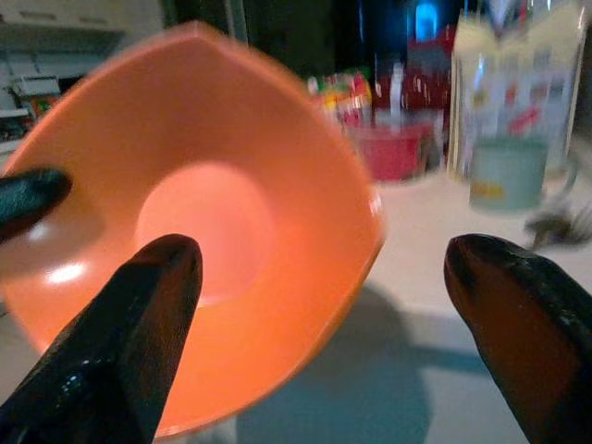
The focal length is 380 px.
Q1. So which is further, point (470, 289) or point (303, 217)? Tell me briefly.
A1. Probably point (303, 217).

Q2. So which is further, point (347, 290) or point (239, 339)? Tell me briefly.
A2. Probably point (239, 339).

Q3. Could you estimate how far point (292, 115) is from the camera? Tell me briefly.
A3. Depth: 19.4 cm.

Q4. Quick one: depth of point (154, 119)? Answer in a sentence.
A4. It's roughly 21.4 cm from the lens.

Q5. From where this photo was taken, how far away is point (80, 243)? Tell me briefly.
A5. Depth: 21.5 cm.

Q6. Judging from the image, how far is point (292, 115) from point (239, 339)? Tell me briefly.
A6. Close to 12.2 cm.

